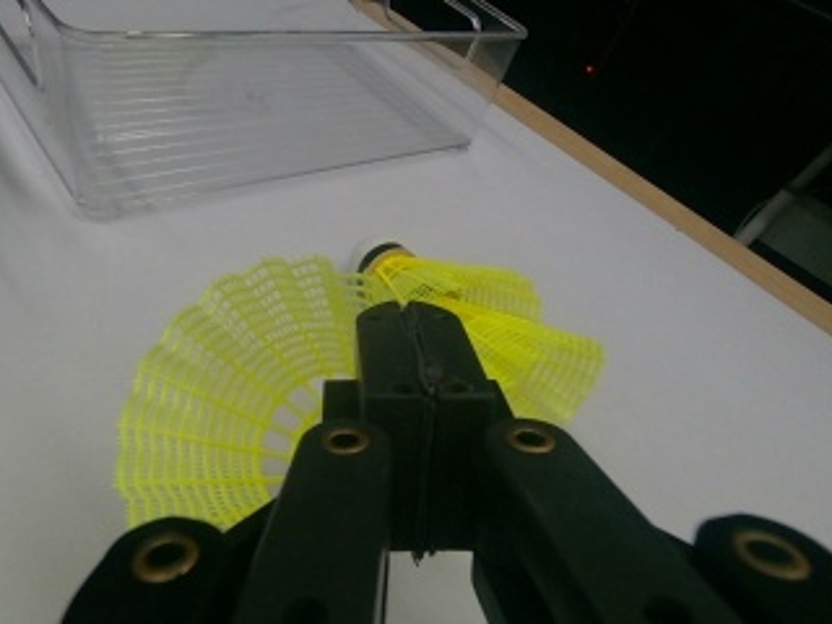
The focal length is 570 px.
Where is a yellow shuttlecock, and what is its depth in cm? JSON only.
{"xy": [510, 344], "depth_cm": 17.8}
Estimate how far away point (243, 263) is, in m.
0.244
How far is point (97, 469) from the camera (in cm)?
16.7
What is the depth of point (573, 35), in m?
1.785
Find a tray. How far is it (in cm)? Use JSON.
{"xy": [185, 97], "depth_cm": 22.2}
